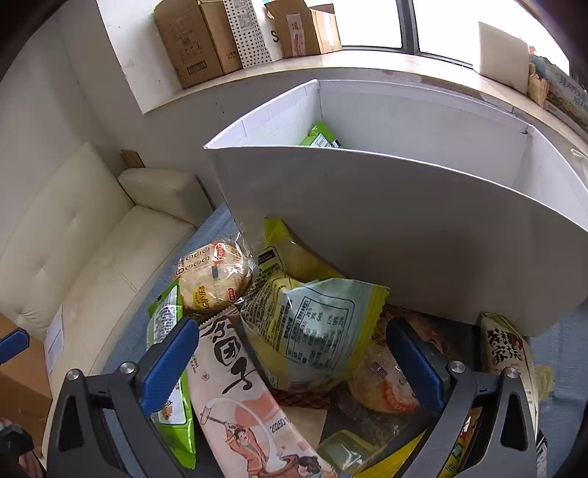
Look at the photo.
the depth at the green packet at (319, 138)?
The camera is separated from the green packet at (319, 138) by 229 millimeters.
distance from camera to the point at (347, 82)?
In this image, the depth of the point at (347, 82) is roughly 205 millimeters.
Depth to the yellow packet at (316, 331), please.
In camera coordinates, the yellow packet at (316, 331) has a depth of 92 millimeters.
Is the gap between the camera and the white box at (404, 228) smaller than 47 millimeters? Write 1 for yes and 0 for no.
0
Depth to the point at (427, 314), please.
The camera is separated from the point at (427, 314) by 151 millimeters.
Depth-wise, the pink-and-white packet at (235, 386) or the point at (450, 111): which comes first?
Depth-wise, of the pink-and-white packet at (235, 386) and the point at (450, 111), the nearer is the pink-and-white packet at (235, 386).
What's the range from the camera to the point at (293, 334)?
The distance from the camera to the point at (293, 334) comes out to 97 millimeters.
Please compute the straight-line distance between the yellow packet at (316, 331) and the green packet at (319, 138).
The distance of the yellow packet at (316, 331) from the green packet at (319, 138) is about 214 millimeters.
